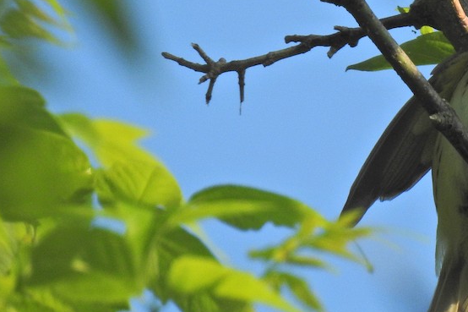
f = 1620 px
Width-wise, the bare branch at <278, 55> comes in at 0.010 m.
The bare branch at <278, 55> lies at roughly 0.702 m from the camera.
